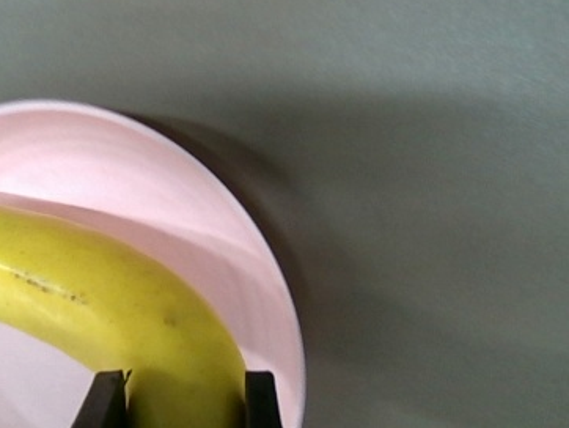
Subtracting the depth of the spot at (x=131, y=384) from that of the spot at (x=5, y=339) gives 11.8 cm.
The z-distance from the camera to the spot at (x=340, y=139) is 22.9 cm.
The depth of the spot at (x=132, y=260) is 16.8 cm.
The distance between the lens and the spot at (x=98, y=154) is 23.5 cm.
